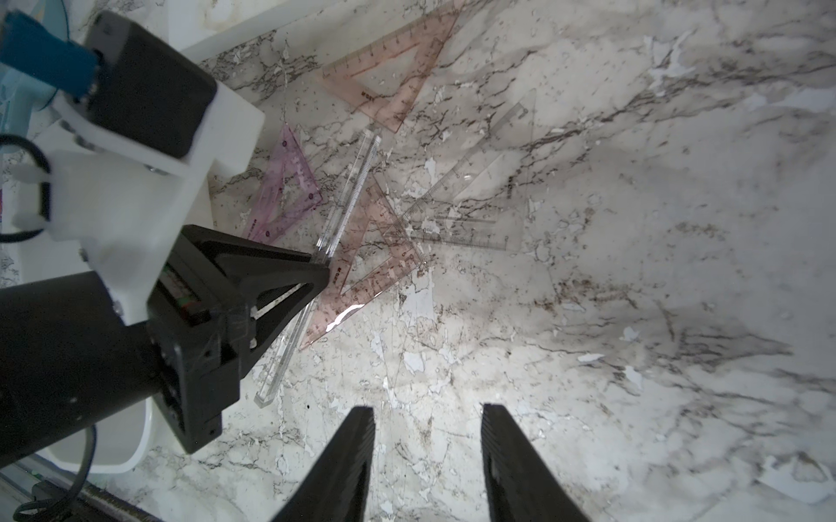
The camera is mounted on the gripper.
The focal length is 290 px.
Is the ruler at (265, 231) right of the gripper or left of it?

Left

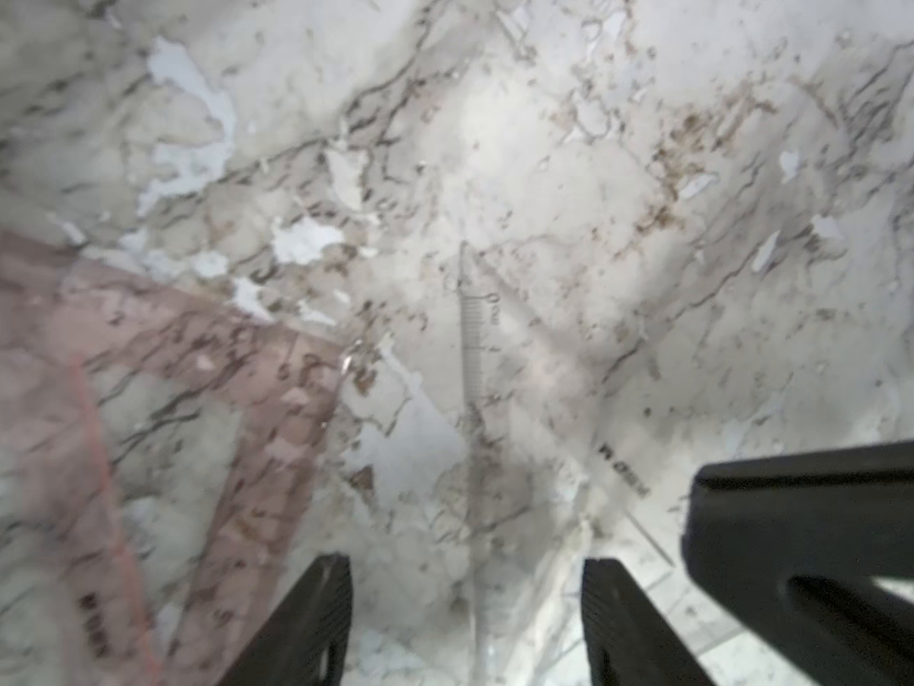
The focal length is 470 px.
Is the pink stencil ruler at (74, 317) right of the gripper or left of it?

Left

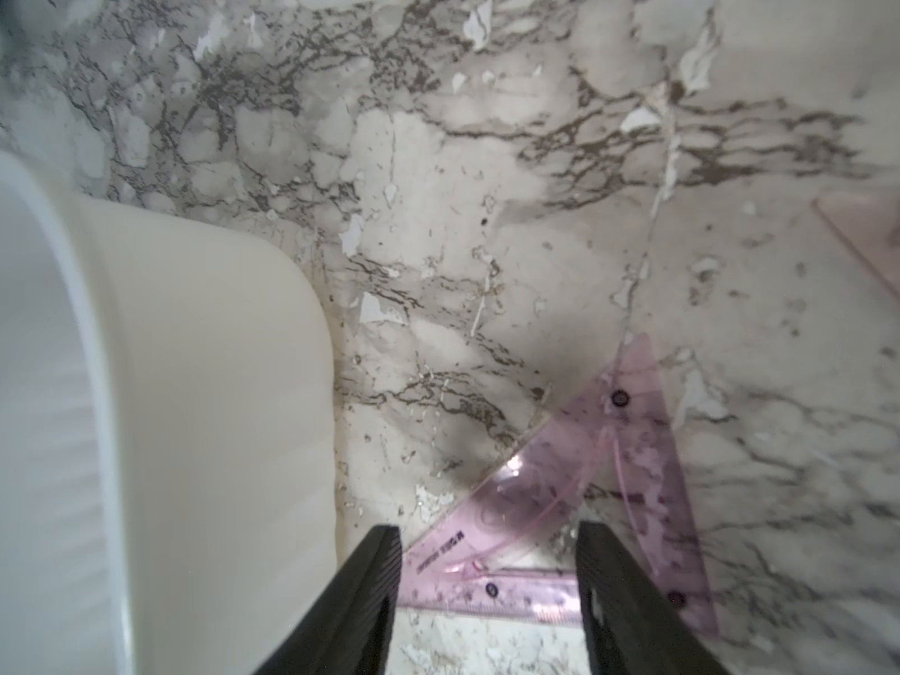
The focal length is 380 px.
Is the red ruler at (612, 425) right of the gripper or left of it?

Right

